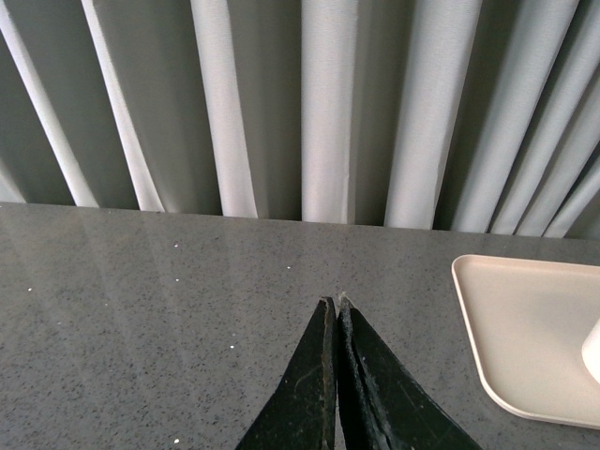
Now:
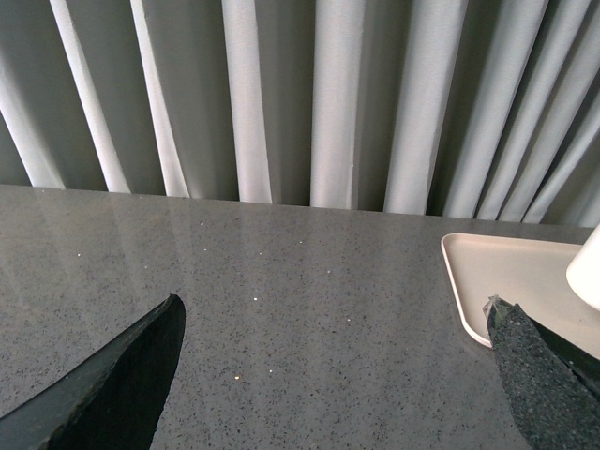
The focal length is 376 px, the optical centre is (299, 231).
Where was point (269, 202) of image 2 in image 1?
[254, 217]
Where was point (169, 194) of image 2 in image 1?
[142, 208]
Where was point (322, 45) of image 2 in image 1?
[309, 36]
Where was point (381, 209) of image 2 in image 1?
[381, 223]
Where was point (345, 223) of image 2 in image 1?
[340, 242]
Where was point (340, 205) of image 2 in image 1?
[335, 219]
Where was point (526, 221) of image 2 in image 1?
[548, 236]
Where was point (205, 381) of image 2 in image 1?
out of view
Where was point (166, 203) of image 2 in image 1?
[137, 220]
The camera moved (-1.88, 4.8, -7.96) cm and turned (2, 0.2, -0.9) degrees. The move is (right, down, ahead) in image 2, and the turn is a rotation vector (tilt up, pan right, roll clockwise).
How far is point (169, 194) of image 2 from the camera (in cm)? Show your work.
Match in image 1: (142, 208)
Lens distortion: small
Corrected for the turn = (142, 208) rotated by (-2, -0.2, 0.9) degrees = (141, 219)
Parallax in x = 141 - 169 = -28 px
Pixels from centre = 141 - 299 = -158 px
Depth = (focal length * move right - pixels from centre * move ahead) / parallax = (376 * (-1.88) - (-158) * (-7.96)) / (-28) = (-706.88 - 1257.68) / (-28) = -1964.56 / (-28) = 70.2 cm
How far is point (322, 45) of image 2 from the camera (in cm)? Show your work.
Match in image 1: (309, 36)
Lens distortion: small
Corrected for the turn = (309, 36) rotated by (-2, -0.2, 0.9) degrees = (310, 53)
Parallax in x = 310 - 322 = -12 px
Pixels from centre = 310 - 299 = 11 px
Depth = (focal length * move right - pixels from centre * move ahead) / parallax = (376 * (-1.88) - 11 * (-7.96)) / (-12) = (-706.88 - (-87.56)) / (-12) = -619.32 / (-12) = 51.6 cm
